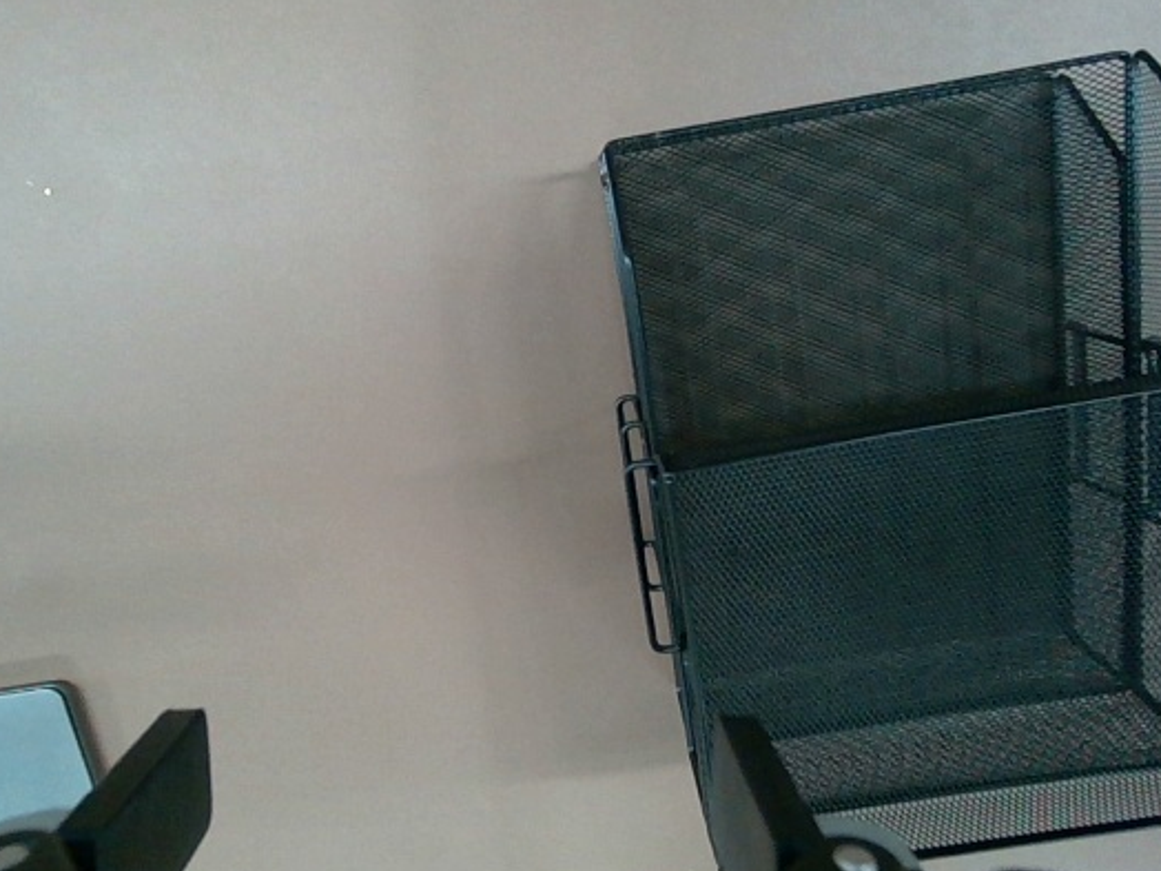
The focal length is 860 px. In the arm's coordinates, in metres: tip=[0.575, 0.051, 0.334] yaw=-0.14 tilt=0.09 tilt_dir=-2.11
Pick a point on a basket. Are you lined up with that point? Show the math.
Basket: at (900, 486)
Where the gripper would land: (521, 411)
Offset right in the picture ≈ 0.220 m
Offset up in the picture ≈ -0.046 m
Picture right, in the arm's axes = (cos(yaw), sin(yaw)) = (cos(-0.14), sin(-0.14)) = (0.990, -0.140)
Picture up, in the arm's axes = (-sin(yaw), cos(yaw)) = (0.140, 0.990)
Move = offset right · picture right + offset up · picture up = 0.220 · (0.990, -0.140) + (-0.046) · (0.140, 0.990) = (0.211, -0.076) m
Goal = tip + move = (0.575, 0.051) + (0.211, -0.076) = (0.786, -0.025) m
Length of the move = √(0.211² + (-0.076)²) = 0.224 m
Lined up (within 0.02 m)? 0.224 ≥ 0.02, so no
